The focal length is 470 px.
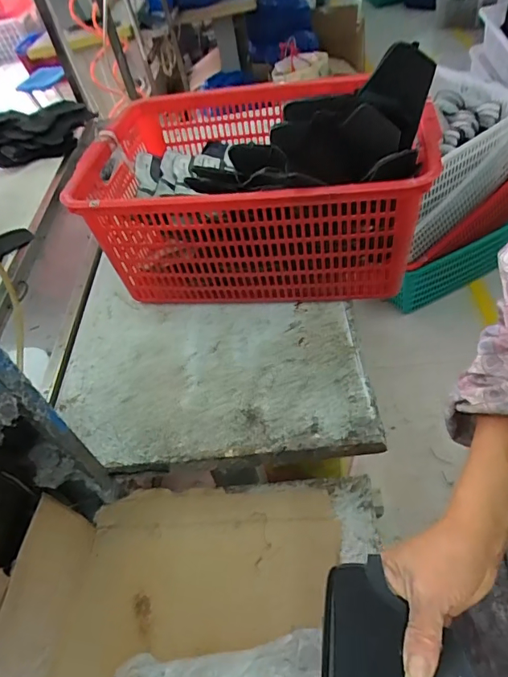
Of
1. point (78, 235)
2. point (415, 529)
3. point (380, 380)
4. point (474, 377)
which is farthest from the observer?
point (380, 380)

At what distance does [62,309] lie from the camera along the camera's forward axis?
93.6 centimetres

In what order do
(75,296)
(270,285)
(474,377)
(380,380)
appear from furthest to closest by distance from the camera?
(380,380)
(75,296)
(270,285)
(474,377)

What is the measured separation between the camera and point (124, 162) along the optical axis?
91.0cm

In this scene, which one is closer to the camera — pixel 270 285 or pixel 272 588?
pixel 272 588

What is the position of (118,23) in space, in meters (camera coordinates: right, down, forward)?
(-0.637, -1.481, 2.223)

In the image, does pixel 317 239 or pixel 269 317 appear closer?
pixel 317 239

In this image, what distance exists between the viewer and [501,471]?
13.84 inches

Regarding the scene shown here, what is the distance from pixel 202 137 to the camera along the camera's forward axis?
39.43 inches

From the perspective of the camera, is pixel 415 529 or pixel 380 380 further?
pixel 380 380

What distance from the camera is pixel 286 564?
624 millimetres

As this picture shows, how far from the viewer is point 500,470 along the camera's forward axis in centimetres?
35.2

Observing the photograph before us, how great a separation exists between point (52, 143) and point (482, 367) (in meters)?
1.351

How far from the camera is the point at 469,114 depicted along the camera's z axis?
1476 millimetres

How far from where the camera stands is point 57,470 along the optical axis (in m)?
0.587

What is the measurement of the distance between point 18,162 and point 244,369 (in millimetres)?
1037

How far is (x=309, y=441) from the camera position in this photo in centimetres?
66.1

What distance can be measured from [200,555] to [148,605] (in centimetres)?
8.7

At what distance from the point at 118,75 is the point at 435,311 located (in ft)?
4.318

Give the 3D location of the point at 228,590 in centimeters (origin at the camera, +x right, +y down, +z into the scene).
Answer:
(-3.3, 33.1, 62.1)

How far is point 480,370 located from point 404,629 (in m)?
0.203

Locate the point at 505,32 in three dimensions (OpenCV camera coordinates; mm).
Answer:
(997, -1214, 1876)

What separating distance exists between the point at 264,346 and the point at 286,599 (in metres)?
0.365
